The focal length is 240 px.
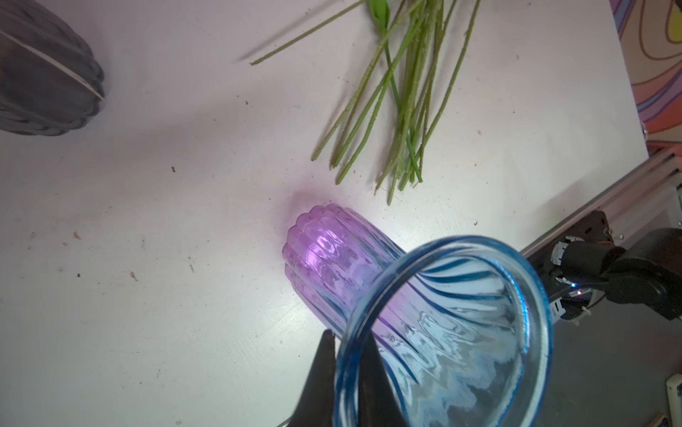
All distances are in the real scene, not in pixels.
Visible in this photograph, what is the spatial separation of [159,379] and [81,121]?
26.3 centimetres

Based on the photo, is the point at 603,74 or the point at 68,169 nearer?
the point at 68,169

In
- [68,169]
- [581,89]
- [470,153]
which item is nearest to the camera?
[68,169]

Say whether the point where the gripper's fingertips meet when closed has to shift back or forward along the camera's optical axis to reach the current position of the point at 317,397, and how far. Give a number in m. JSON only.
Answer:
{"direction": "back", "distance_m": 0.031}

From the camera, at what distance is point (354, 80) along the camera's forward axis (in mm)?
300

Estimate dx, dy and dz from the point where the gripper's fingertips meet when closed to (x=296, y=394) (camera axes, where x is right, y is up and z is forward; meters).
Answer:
(-0.059, -0.168, 0.208)

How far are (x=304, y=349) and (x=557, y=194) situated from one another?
443 mm

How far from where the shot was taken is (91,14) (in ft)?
0.775

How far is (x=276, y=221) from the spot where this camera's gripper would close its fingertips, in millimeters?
211

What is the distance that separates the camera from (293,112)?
0.285 metres

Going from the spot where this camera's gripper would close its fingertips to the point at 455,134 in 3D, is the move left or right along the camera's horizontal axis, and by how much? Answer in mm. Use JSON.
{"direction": "right", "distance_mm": 158}

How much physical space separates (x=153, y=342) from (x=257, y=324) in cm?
10.9

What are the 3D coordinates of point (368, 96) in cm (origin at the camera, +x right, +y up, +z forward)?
(3.2, 13.4, 30.5)

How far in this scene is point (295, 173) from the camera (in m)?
0.288

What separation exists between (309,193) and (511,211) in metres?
0.308

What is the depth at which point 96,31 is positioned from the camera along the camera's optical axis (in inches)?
9.37

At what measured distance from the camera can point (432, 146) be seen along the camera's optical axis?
32.8 cm

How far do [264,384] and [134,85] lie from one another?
34.5 centimetres

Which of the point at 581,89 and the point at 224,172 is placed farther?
the point at 581,89

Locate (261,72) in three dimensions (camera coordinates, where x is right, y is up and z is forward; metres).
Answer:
(-0.094, 0.147, 0.275)

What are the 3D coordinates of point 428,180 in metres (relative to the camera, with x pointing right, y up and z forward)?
(0.117, 0.037, 0.329)

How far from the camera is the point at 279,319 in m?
0.292

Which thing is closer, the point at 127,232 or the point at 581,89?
the point at 127,232

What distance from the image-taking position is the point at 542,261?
1.217 ft

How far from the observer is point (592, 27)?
38.5 cm

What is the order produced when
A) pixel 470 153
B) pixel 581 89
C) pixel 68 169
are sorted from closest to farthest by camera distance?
pixel 68 169, pixel 470 153, pixel 581 89

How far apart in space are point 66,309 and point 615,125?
0.799 metres
